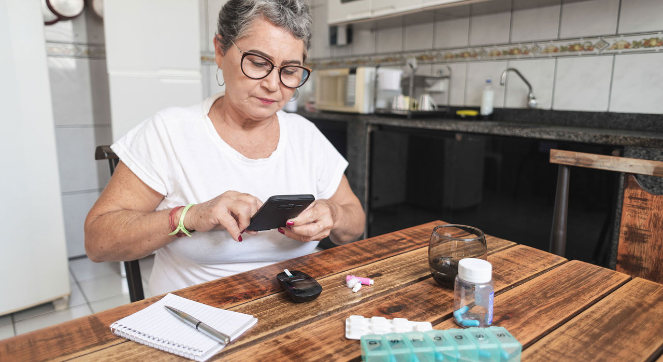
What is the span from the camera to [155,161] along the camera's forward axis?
43.3 inches

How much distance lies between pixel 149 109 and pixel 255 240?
184cm

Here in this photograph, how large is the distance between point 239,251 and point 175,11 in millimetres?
2041

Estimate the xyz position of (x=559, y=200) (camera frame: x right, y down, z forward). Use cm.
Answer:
(64, 6, 120)

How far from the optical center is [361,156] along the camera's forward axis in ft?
9.16

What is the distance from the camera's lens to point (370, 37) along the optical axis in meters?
3.38

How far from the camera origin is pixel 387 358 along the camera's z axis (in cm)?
55

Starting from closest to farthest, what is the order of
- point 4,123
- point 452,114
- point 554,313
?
1. point 554,313
2. point 4,123
3. point 452,114

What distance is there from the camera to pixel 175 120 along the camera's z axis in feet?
3.80

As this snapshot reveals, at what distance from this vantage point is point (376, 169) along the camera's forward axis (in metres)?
2.75

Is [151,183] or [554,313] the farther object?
[151,183]

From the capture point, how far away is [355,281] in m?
0.82

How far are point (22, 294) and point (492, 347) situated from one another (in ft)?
7.94

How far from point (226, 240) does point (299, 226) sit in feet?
0.85

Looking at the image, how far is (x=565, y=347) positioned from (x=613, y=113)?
6.26ft

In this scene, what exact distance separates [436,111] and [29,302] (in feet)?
8.39

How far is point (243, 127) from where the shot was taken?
1.25 meters

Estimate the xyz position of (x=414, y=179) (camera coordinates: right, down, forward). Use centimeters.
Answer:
(49, -1, 252)

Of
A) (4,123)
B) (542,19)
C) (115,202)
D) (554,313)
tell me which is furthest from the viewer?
(542,19)

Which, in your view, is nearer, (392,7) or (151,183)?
(151,183)

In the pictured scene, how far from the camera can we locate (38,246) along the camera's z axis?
2166mm

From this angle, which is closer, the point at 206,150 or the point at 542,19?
the point at 206,150

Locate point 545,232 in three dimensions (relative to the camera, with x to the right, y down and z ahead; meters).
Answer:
(0.97, 0.23, 1.92)
